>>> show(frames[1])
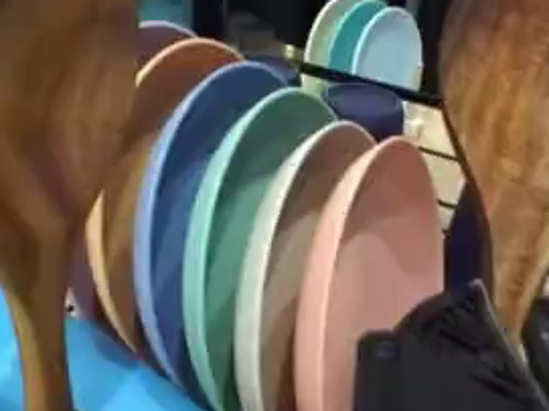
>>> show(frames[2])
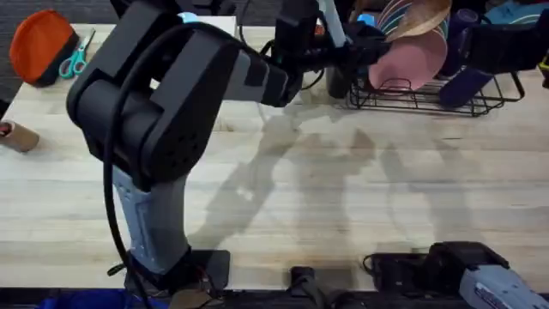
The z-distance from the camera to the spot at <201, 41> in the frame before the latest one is 0.372 m.
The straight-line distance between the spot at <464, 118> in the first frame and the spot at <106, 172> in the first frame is 0.102 m.
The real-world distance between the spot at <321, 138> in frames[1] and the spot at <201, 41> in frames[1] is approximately 0.092 m.
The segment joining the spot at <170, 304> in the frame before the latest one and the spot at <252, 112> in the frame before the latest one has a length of 0.088 m.
